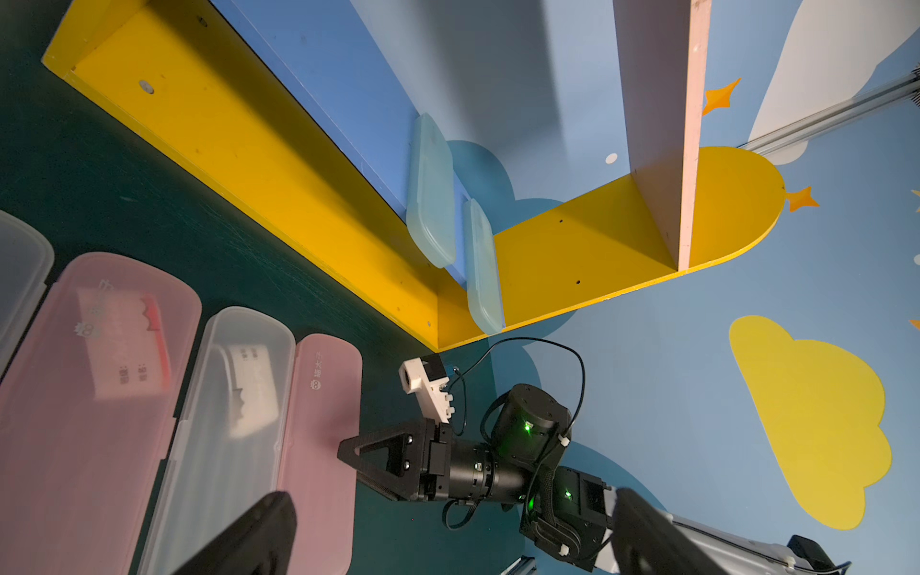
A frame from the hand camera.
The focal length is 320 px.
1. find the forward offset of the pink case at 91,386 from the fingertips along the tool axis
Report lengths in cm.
About 9.2 cm
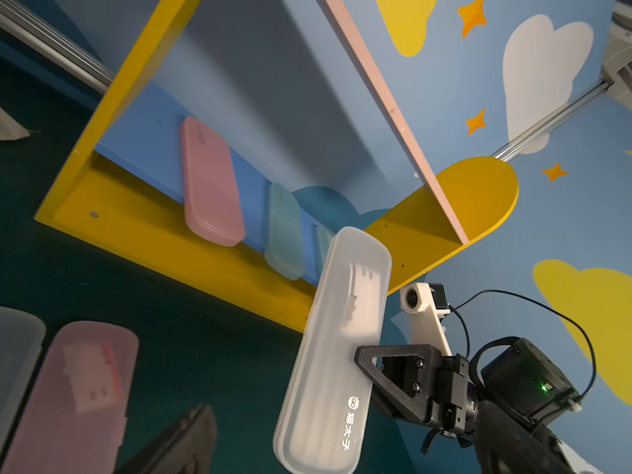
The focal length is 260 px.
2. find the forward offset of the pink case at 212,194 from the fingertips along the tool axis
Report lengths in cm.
About 28.3 cm
